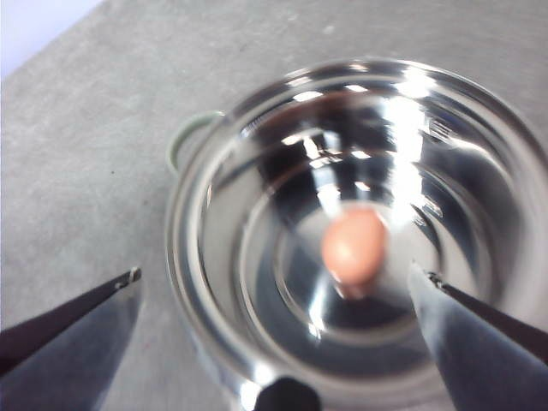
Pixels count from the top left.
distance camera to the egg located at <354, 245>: 27 centimeters
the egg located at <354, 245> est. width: 4 centimeters
